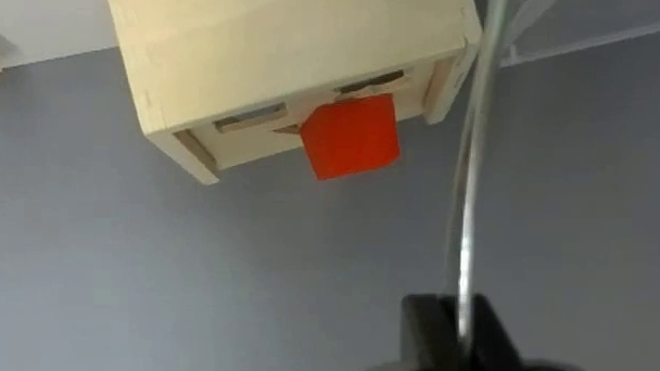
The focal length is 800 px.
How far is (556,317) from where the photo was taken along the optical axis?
59.7 centimetres

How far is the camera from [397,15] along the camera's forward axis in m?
0.319

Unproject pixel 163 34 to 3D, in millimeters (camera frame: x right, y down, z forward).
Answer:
(-67, -61, 325)

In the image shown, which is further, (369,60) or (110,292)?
(110,292)

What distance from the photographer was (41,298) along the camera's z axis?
1.864 ft

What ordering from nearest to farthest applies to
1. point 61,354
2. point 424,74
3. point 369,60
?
1. point 369,60
2. point 424,74
3. point 61,354

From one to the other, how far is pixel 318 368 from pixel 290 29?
0.324 meters

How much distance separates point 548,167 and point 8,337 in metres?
0.420

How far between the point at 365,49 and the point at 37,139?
354 millimetres

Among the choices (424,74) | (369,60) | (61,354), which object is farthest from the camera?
(61,354)

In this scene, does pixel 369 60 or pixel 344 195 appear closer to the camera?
pixel 369 60

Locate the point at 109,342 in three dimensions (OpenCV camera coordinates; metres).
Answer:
(-0.161, 0.114, 0.568)

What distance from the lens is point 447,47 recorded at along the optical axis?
12.49 inches

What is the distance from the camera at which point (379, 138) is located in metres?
0.407

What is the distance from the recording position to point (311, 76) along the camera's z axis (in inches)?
12.51

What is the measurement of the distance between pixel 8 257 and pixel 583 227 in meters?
0.429

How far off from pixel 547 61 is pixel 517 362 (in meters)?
0.527

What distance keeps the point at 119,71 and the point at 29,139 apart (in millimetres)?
83

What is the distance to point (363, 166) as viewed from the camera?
411 mm

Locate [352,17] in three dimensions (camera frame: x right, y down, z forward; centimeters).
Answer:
(0.8, -6.6, 32.0)

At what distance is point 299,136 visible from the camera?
0.452m

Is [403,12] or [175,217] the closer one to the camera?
[403,12]

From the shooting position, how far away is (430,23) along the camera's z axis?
31.8cm
